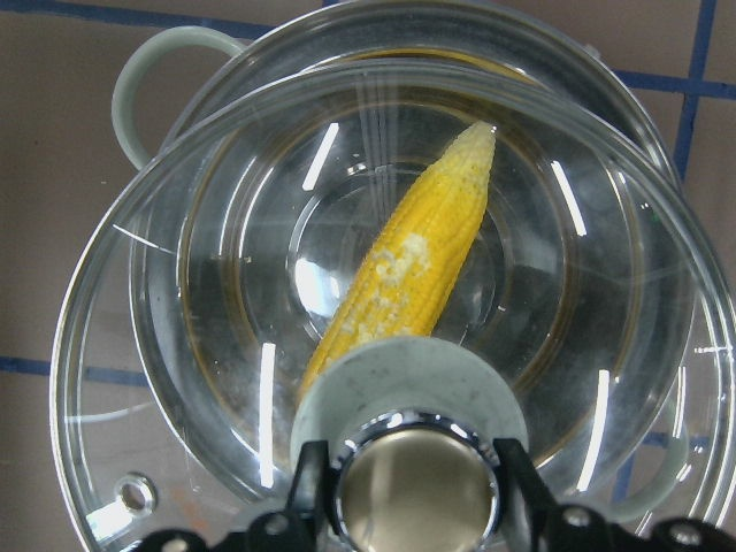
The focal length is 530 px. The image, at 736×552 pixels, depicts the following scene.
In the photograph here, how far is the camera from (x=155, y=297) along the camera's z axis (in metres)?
0.214

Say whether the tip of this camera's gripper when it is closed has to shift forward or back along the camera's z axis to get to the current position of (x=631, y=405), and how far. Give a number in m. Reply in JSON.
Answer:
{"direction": "forward", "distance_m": 0.061}

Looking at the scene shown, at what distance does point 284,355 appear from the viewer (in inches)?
10.57

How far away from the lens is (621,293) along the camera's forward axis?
0.734 feet

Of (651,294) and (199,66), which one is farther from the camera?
(199,66)

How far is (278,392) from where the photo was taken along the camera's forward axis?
26.5 cm

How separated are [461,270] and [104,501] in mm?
190

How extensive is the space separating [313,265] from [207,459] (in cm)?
10.0

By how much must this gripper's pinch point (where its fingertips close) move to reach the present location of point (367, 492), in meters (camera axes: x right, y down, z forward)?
(-0.013, -0.007, -0.033)

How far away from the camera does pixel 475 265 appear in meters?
0.281

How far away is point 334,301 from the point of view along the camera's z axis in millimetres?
271

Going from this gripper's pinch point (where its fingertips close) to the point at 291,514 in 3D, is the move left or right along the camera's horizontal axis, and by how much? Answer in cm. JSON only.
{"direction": "left", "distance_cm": 2.9}

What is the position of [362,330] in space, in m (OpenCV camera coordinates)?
(-0.006, 0.029, 0.265)

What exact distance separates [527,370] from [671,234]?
0.101 metres

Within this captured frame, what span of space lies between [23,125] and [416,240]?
0.279 metres

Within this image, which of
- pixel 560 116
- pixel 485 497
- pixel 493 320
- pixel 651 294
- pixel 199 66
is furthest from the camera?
pixel 199 66

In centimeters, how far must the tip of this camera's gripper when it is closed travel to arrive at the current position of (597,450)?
10.9

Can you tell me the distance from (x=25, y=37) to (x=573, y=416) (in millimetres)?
397

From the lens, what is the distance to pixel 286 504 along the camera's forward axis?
0.401 feet

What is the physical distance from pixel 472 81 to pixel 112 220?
13.5 cm

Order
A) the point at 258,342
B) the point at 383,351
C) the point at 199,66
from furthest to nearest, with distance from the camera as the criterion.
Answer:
1. the point at 199,66
2. the point at 258,342
3. the point at 383,351

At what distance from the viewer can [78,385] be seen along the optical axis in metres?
0.187

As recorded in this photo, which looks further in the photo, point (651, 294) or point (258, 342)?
point (258, 342)

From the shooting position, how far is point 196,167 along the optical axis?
0.656ft

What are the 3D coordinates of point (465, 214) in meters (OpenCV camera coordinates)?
(0.044, -0.028, 0.259)

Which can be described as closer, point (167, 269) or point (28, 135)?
point (167, 269)

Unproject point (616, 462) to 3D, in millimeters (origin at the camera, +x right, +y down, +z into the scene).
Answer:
(101, 79, 221)
